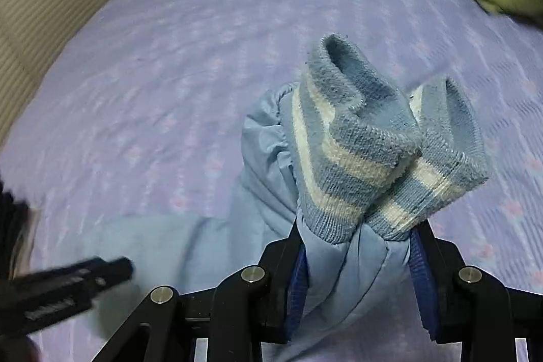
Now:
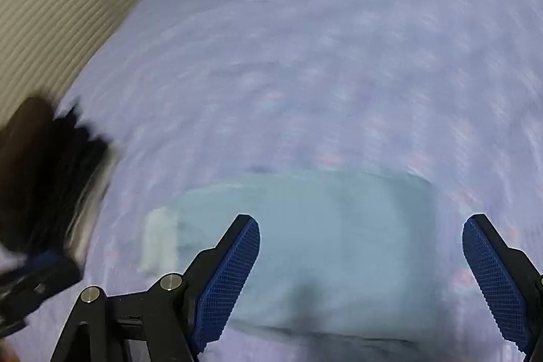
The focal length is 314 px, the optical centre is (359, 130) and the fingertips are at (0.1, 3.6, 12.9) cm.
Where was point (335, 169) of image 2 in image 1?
[186, 209]
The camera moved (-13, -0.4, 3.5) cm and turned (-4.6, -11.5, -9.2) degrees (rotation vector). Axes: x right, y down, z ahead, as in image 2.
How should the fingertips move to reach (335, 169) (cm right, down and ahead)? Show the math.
Match in image 1: (186, 209)
Lens distortion: too large to triangulate
Depth by eye ≈ 34.2 cm
Right of the camera = (x - centre x) · depth / focal length = (335 - 359) · 34.2 / 314 = -2.6 cm
Down from the camera = (y - centre y) · depth / focal length = (169 - 130) · 34.2 / 314 = 4.2 cm
Offset = (right, down, depth) - fingertips = (-2.6, 4.2, 34.2) - (0.1, 3.6, 12.9) = (-2.7, 0.6, 21.3) cm
Would the fingertips close on that exact spot? no
